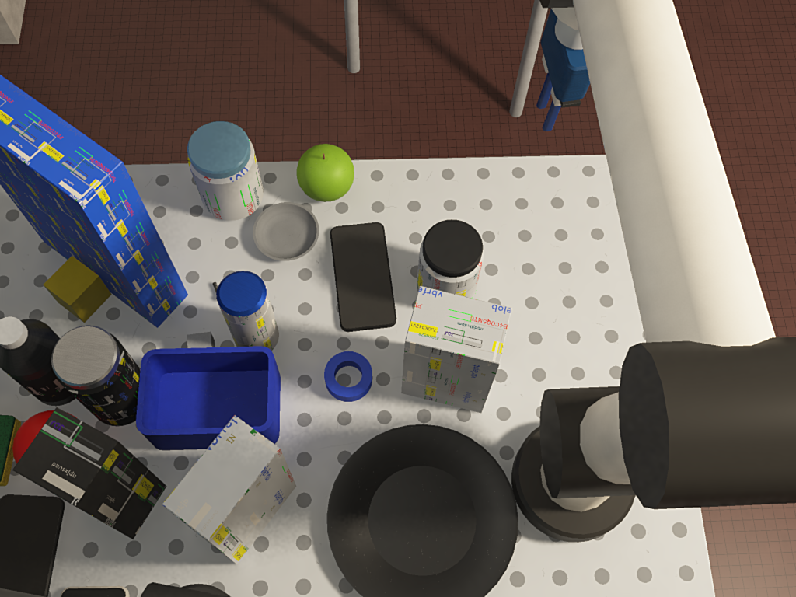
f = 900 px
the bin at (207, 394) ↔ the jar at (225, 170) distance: 258 mm
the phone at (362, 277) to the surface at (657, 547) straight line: 455 mm
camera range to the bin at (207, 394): 1035 mm
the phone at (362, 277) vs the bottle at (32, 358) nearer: The bottle
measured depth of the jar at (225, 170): 1025 mm
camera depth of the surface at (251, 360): 1014 mm
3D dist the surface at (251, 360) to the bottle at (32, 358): 229 mm
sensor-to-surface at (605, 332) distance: 1078 mm
